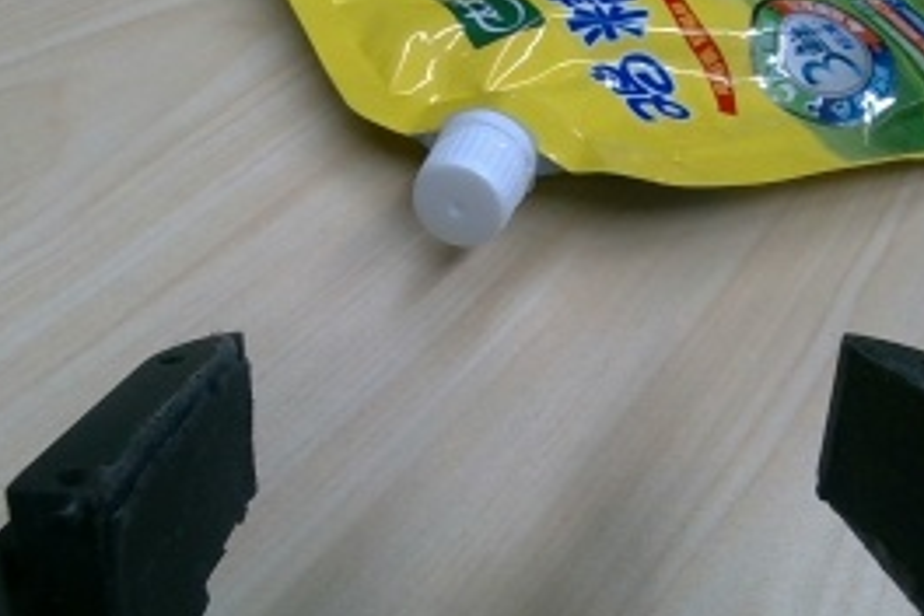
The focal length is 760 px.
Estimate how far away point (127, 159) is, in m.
0.167
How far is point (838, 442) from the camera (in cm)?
9.3
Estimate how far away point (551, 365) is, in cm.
15.5
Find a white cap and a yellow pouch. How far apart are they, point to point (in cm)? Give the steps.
White cap: at (474, 180), depth: about 14.1 cm
Yellow pouch: at (680, 47), depth: about 18.6 cm
Offset in the image plane: about 6.6 cm
Depth offset = 18.6 - 14.1 = 4.5 cm
Straight-line distance = sqrt(offset in the image plane^2 + depth offset^2) = sqrt(6.6^2 + 4.5^2) = 8.0 cm
